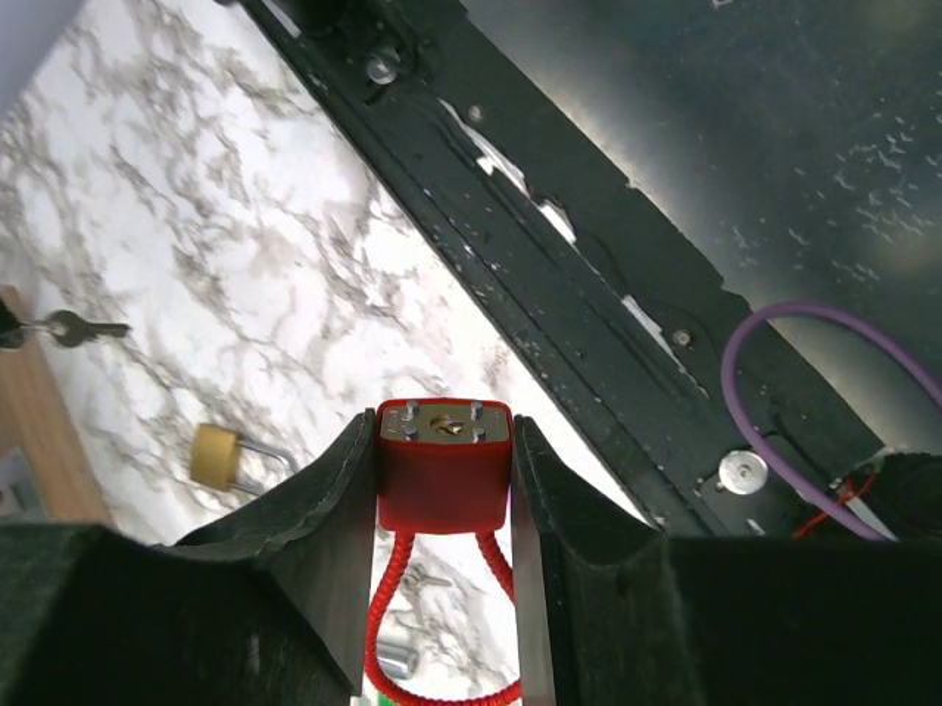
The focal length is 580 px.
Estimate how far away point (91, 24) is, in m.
0.620
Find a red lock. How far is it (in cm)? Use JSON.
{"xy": [446, 449], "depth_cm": 13.2}
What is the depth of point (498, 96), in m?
0.459
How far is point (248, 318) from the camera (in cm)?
54.4
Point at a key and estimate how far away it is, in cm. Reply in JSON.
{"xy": [66, 327], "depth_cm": 21.3}
